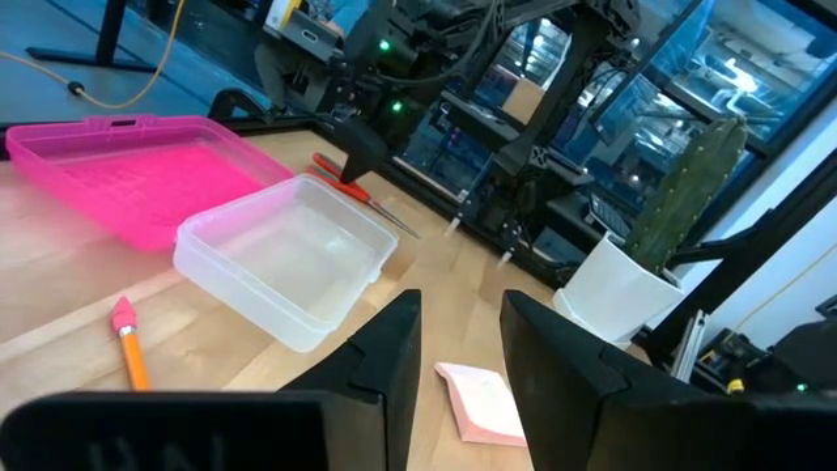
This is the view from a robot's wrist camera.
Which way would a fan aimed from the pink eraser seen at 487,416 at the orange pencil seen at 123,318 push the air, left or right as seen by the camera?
left
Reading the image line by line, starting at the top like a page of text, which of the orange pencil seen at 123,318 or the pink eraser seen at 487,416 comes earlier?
the orange pencil
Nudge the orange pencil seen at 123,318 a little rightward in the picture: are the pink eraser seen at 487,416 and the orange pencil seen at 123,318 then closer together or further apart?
closer together
